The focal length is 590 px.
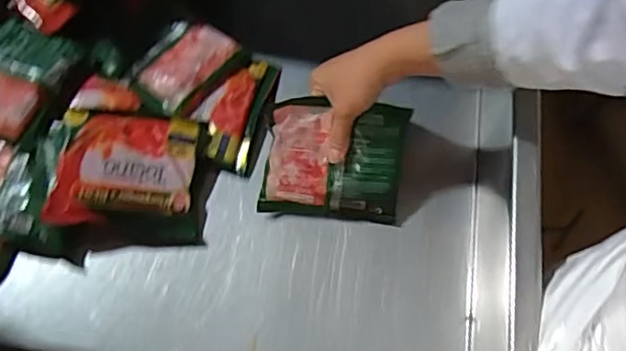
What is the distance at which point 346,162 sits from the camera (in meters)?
0.608

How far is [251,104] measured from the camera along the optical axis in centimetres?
69.1

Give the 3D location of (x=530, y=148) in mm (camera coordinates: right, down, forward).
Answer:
(199, -25, 531)

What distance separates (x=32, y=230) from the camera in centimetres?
60.7

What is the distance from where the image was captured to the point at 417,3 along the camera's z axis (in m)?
0.786

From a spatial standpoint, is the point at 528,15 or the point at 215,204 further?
the point at 215,204

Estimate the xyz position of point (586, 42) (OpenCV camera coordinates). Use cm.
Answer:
(19.2, -9.4, 40.6)

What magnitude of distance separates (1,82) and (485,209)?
0.534 m

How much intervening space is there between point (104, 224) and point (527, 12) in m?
0.445

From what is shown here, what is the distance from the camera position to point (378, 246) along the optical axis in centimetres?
64.3

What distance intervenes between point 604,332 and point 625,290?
2.7cm

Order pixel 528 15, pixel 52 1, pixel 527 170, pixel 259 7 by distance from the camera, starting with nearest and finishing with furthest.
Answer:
pixel 528 15
pixel 527 170
pixel 52 1
pixel 259 7

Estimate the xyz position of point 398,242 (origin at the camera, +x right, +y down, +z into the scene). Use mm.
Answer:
(94, 73, 643)

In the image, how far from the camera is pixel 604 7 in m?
0.384

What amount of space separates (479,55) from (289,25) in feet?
1.298

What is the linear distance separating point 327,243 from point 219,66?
243 millimetres

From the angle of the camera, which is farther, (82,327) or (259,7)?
(259,7)

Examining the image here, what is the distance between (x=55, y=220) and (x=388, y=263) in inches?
13.55

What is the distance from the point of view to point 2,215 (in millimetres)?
610

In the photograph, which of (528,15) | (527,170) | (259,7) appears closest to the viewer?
(528,15)

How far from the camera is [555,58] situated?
1.404ft

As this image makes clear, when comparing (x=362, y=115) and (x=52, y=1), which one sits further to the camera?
(x=52, y=1)

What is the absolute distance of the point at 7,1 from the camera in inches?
27.53
